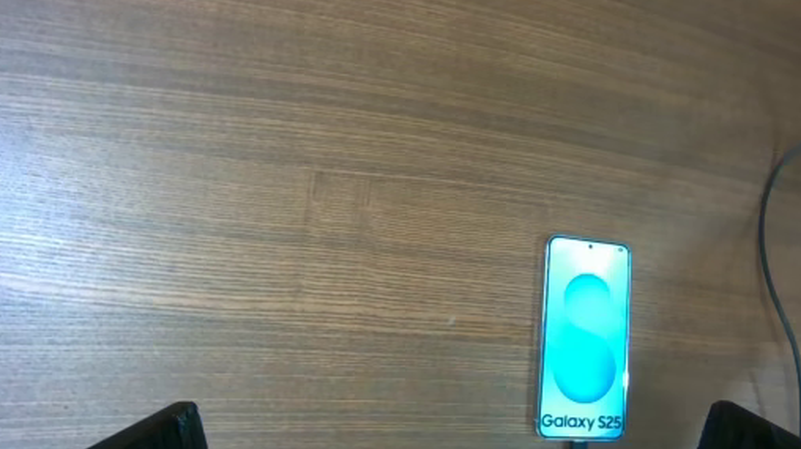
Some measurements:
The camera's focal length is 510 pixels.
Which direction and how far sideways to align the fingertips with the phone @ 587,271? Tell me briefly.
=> Taken left-right from the claw, the phone @ 587,271 is located 9.8 centimeters to the right.
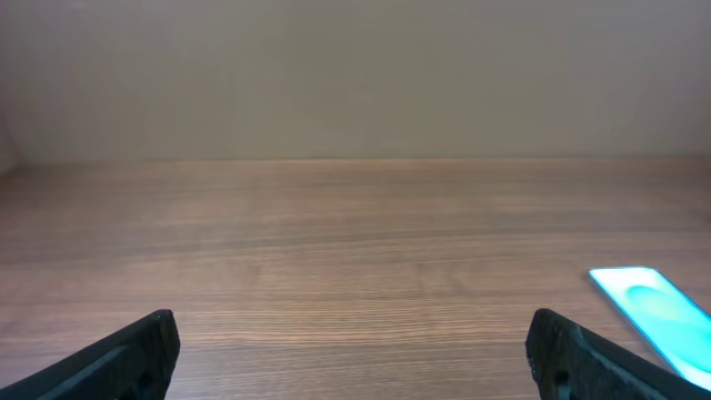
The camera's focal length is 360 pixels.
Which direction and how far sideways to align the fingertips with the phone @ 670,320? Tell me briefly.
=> Taken left-right from the claw, the phone @ 670,320 is located 27.1 centimeters to the right.
